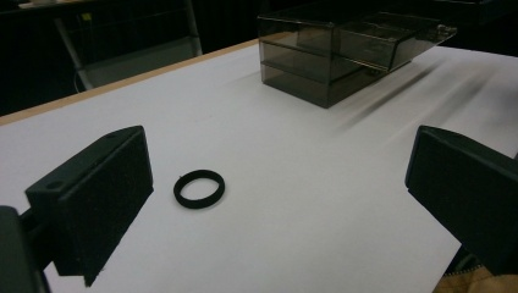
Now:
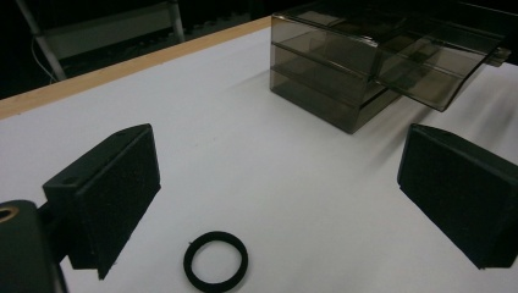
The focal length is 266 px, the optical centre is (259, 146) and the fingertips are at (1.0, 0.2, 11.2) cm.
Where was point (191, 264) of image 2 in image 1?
[180, 191]
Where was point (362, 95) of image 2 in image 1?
[329, 72]
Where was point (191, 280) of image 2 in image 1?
[178, 200]
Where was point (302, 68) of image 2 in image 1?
[284, 58]
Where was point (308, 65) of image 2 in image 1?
[289, 55]
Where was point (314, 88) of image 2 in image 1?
[295, 73]
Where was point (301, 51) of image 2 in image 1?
[281, 43]
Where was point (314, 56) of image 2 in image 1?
[290, 45]
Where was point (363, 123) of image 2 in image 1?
[338, 100]
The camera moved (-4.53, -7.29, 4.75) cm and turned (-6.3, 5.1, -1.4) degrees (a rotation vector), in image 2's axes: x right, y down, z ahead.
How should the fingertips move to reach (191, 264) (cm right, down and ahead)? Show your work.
Same point in image 1: (180, 191)
Lens distortion: small
With the camera's turn undone = (180, 191) rotated by (6.3, -5.1, 1.4) degrees = (154, 160)
Shift in y = 160 - 264 = -104 px
Pixels from centre = 160 - 146 = 14 px
Depth = (focal length * move down - pixels from centre * move ahead) / shift = (266 * (-7.29) - 14 * 4.75) / (-104) = (-1939.14 - 66.5) / (-104) = -2005.64 / (-104) = 19.3 cm
Right of the camera = (x - centre x) * depth / focal length = (191 - 259) * 19.3 / 266 = -4.9 cm
Down from the camera = (y - centre y) * depth / focal length = (264 - 146) * 19.3 / 266 = 8.6 cm
Offset = (right, down, depth) - fingertips = (-4.9, 8.6, 19.3) - (1.0, 0.2, 11.2) = (-5.9, 8.4, 8.1) cm
If I closed now, would that point be between the fingertips? no
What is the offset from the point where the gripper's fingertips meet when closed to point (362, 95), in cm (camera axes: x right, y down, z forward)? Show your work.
Same point in image 1: (329, 72)
Lens distortion: small
With the camera's turn undone = (329, 72) rotated by (6.3, -5.1, 1.4) degrees = (308, 43)
Shift in x = 308 - 362 = -54 px
Pixels from centre = 308 - 259 = 49 px
Depth = (focal length * move right - pixels from centre * move ahead) / shift = (266 * (-4.53) - 49 * 4.75) / (-54) = (-1204.98 - 232.75) / (-54) = -1437.73 / (-54) = 26.6 cm
Right of the camera = (x - centre x) * depth / focal length = (362 - 259) * 26.6 / 266 = 10.3 cm
Down from the camera = (y - centre y) * depth / focal length = (95 - 146) * 26.6 / 266 = -5.1 cm
Offset = (right, down, depth) - fingertips = (10.3, -5.1, 26.6) - (1.0, 0.2, 11.2) = (9.3, -5.3, 15.4) cm
If I closed now, would that point be between the fingertips? no
